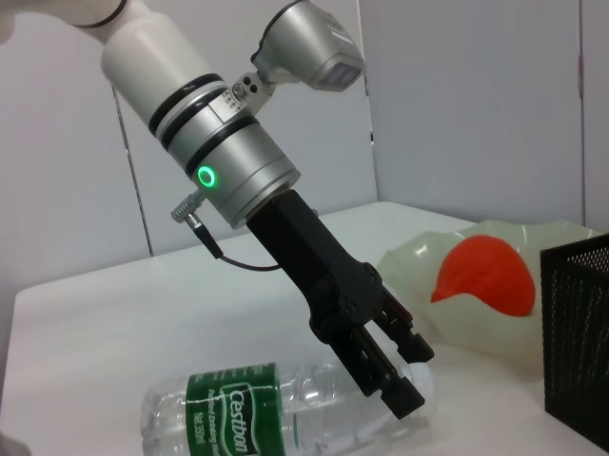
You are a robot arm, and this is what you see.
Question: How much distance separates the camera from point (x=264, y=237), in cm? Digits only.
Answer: 35.8

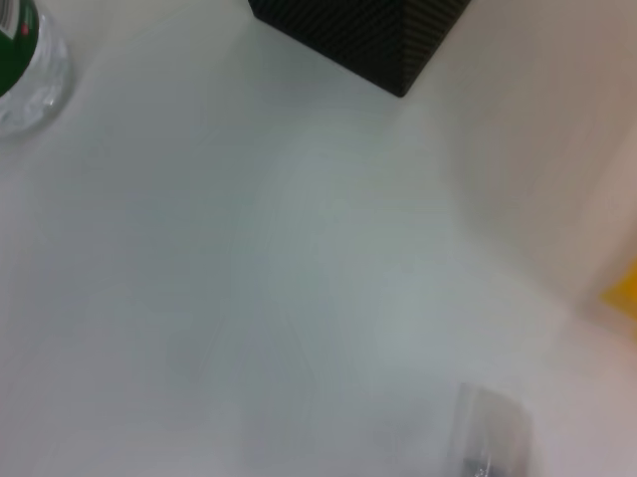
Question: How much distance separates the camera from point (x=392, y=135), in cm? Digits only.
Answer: 22.9

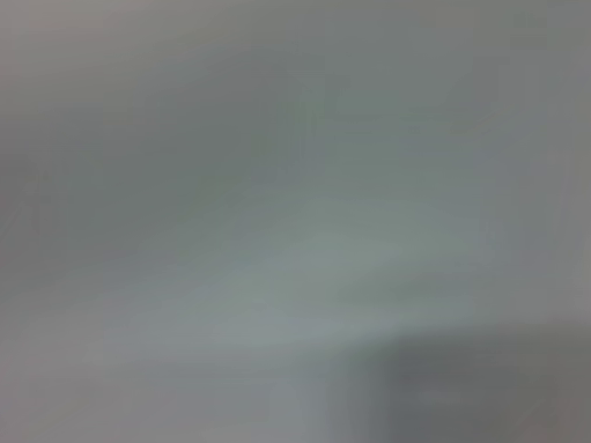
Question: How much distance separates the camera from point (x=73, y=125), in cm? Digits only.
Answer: 22.8

